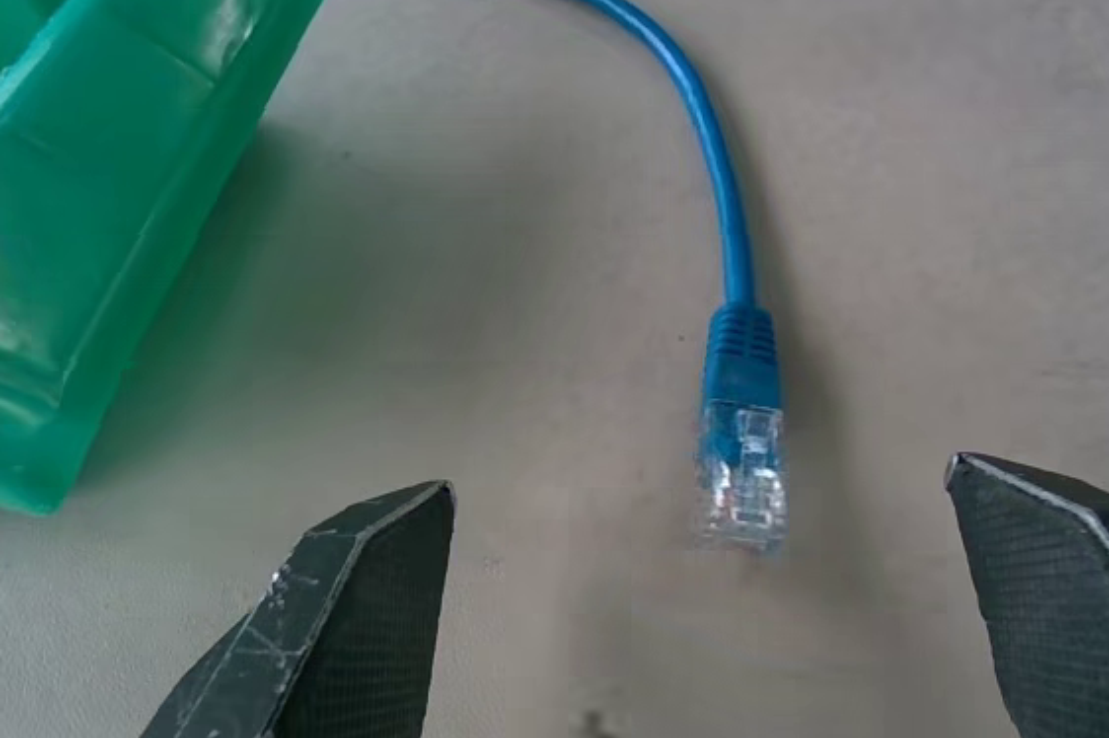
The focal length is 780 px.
> How much is the width of the plug?
About 0.012m
> Estimate the camera's range to the plug.
About 0.118m
